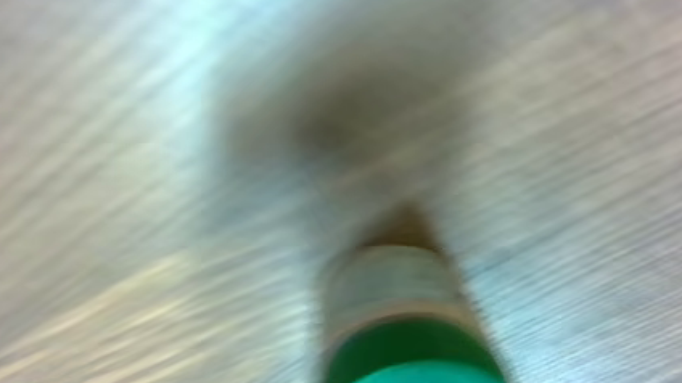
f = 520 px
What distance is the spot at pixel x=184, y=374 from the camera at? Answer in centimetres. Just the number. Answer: 23.9
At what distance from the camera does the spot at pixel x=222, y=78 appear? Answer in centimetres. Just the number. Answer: 19.7
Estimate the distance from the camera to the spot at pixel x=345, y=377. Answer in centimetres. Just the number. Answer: 15.0
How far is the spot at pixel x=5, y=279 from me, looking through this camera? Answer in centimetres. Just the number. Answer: 22.1
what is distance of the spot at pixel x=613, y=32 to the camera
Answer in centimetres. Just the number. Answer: 19.7
